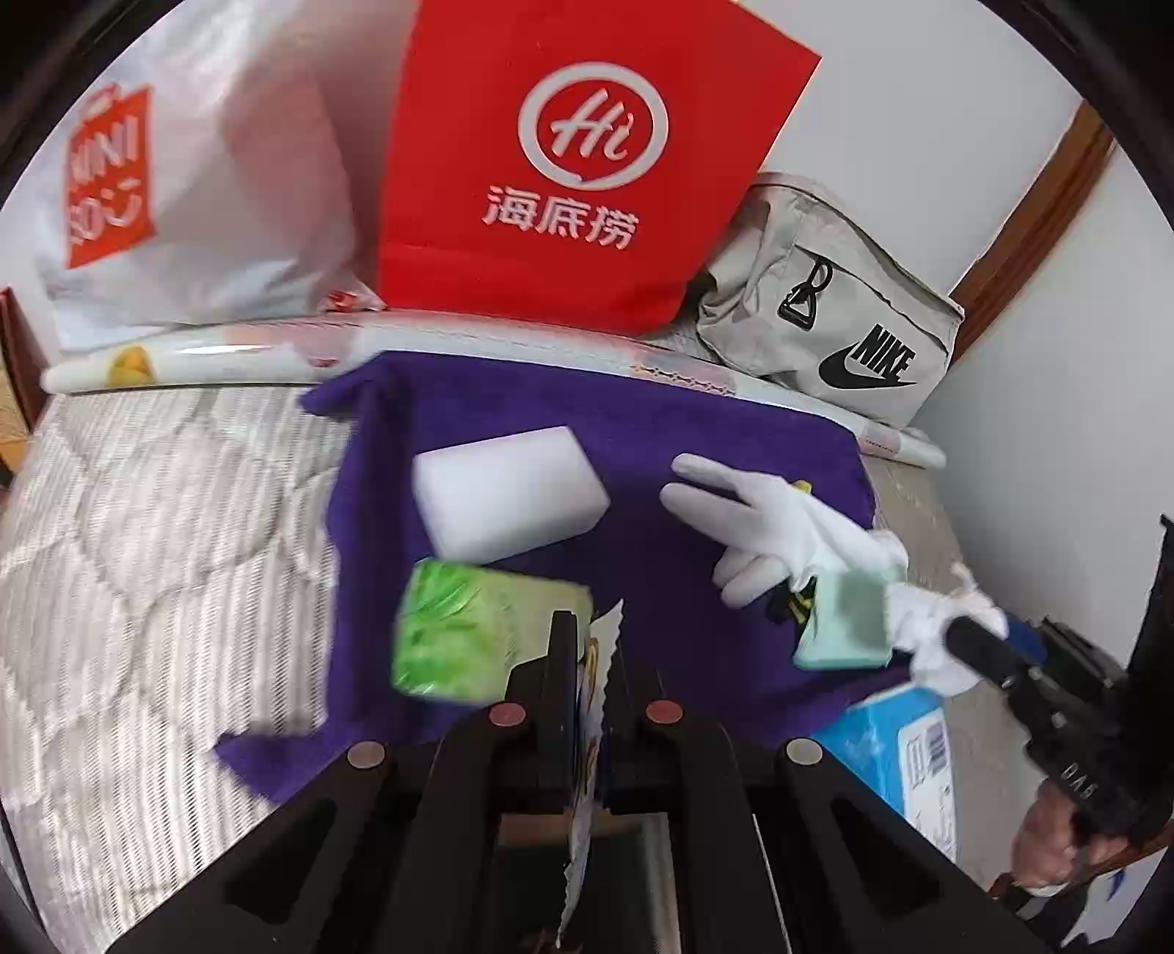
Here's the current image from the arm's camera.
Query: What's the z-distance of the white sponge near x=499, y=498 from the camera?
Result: Its depth is about 19 centimetres.
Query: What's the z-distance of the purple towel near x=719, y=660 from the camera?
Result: Its depth is about 22 centimetres.
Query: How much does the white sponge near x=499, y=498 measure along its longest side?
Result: Roughly 8 centimetres at its longest.
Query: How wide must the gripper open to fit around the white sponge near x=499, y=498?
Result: 5 centimetres wide.
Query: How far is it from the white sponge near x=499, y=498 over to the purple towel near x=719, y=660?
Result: approx 14 centimetres
